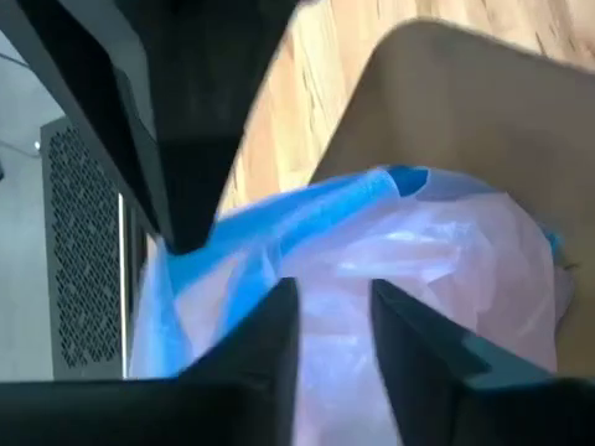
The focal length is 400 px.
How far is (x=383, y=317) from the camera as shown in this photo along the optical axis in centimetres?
9.2

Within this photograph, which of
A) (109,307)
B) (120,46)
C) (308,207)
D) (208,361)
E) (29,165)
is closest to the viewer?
(208,361)

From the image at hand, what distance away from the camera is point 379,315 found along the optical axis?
0.313 feet

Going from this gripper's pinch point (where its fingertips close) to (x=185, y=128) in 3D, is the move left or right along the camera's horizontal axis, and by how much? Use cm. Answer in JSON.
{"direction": "left", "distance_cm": 3.9}

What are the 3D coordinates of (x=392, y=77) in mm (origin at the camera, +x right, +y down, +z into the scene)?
(43, -66, 182)

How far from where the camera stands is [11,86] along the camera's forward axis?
1969 mm

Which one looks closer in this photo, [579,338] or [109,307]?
[579,338]

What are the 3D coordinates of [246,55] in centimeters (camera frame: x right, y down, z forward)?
(-1.3, -4.2, 10.2)

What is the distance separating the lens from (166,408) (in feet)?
0.113

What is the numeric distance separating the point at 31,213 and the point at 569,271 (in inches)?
77.94

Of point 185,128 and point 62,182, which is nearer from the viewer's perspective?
point 185,128

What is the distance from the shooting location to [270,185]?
46.1 cm

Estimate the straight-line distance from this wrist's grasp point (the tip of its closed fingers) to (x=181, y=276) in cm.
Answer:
4.5

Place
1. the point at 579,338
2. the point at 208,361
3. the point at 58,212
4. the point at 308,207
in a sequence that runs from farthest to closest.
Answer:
the point at 58,212, the point at 579,338, the point at 308,207, the point at 208,361

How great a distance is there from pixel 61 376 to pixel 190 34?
0.869 m

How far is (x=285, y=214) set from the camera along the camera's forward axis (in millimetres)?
135

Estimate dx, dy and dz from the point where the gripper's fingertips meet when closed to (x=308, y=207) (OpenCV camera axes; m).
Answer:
(-0.007, -0.025, 0.029)

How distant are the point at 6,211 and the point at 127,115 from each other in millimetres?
2122

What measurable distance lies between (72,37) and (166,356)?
84 millimetres

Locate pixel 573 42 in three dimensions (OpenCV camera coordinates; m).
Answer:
(0.265, -0.173, 0.381)

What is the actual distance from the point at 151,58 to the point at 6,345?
2.024 metres

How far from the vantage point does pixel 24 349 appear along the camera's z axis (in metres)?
1.607

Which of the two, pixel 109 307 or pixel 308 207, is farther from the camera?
pixel 109 307

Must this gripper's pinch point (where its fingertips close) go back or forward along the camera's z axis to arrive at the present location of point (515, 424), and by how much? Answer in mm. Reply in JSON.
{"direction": "back", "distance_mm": 62}

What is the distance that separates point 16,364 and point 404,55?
1967mm

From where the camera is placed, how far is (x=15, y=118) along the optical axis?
75.37 inches

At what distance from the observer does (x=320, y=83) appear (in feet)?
1.521
